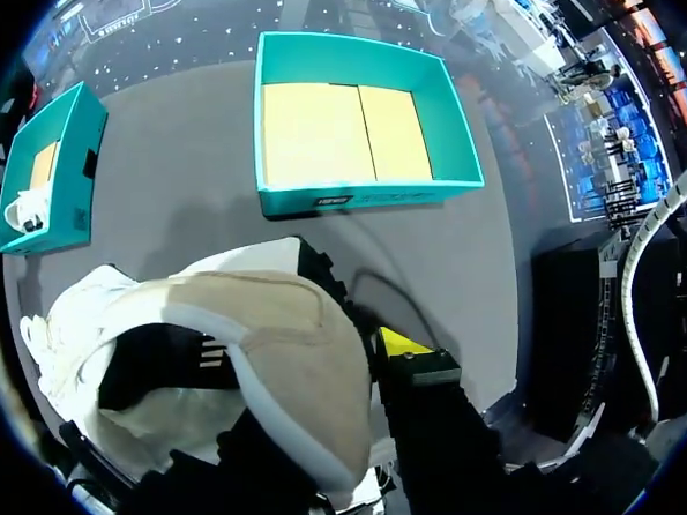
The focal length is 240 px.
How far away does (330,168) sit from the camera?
1.401 feet

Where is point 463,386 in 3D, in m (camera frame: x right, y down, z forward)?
(0.302, 0.337, 0.512)

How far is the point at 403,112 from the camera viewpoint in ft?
1.562

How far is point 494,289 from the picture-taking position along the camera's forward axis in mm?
547

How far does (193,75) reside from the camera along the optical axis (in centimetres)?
35.0

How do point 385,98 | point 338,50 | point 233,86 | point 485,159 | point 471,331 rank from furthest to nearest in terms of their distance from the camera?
point 485,159 → point 471,331 → point 385,98 → point 233,86 → point 338,50

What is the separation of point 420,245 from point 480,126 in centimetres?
45.1

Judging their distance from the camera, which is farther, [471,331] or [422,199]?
[471,331]

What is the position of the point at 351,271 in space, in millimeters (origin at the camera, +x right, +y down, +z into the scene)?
(14, 26, 440)

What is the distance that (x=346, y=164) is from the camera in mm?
436

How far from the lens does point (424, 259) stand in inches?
19.08

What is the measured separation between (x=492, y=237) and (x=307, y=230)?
46.7cm

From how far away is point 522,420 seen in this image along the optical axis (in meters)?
1.565

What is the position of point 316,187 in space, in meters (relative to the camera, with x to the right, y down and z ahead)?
(-0.033, -0.084, 0.286)

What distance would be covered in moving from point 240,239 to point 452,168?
1.372 feet

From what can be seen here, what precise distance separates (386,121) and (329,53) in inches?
7.64

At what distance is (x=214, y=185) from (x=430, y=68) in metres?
0.506

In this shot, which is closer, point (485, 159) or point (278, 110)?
point (278, 110)

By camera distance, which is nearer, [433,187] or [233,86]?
[433,187]

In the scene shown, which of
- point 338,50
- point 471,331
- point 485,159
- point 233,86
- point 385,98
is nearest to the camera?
point 338,50

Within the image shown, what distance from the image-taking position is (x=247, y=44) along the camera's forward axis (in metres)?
0.384

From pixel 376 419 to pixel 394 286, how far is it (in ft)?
0.976

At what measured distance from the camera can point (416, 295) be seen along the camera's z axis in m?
0.477
